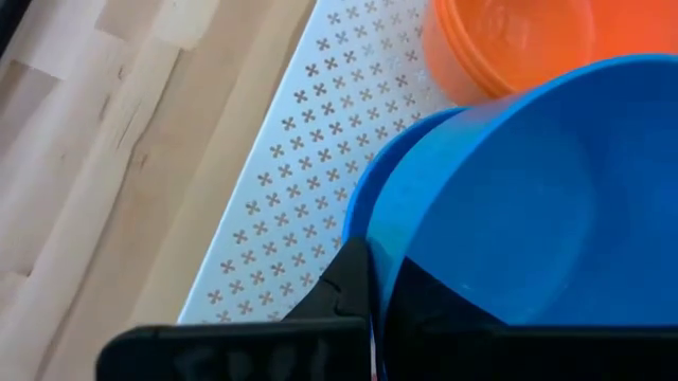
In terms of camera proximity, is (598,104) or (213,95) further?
(213,95)

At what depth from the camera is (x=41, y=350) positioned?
278 millimetres

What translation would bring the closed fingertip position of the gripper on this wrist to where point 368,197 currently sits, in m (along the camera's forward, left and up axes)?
(0.023, 0.000, 0.018)

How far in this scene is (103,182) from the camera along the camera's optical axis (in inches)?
11.49

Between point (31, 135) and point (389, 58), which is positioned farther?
point (31, 135)

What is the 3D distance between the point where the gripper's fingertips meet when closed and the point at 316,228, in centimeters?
7.5

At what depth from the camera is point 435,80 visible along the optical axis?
0.191 m

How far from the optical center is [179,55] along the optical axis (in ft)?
1.006

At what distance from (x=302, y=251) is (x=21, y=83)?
29.9 cm

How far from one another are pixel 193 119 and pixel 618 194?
30.3cm

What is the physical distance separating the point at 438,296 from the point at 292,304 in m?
0.122

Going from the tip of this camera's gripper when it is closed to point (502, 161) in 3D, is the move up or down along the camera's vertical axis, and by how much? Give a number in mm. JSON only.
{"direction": "up", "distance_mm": 31}

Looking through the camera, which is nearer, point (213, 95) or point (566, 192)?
point (566, 192)

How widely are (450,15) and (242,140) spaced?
0.219 meters

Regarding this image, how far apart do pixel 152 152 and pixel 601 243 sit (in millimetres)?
320

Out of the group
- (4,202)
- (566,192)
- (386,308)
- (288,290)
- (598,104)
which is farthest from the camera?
(4,202)

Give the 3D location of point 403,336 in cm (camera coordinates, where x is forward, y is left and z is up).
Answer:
(7.0, -1.2, -2.9)

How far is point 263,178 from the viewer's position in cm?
17.8

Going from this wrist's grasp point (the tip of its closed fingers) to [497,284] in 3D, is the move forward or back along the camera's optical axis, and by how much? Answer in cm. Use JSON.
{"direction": "forward", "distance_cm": 2.6}

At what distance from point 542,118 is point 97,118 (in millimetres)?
334

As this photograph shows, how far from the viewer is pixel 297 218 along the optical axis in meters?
0.179

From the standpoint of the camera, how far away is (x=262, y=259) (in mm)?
176

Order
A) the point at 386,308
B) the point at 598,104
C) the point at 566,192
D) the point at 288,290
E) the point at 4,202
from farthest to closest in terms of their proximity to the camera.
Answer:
1. the point at 4,202
2. the point at 288,290
3. the point at 566,192
4. the point at 598,104
5. the point at 386,308

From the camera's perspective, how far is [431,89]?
0.638 ft

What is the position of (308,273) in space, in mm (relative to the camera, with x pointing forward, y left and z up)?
(179, 17, -41)

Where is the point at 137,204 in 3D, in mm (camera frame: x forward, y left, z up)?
(294, 177, -9)

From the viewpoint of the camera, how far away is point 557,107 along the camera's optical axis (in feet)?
0.357
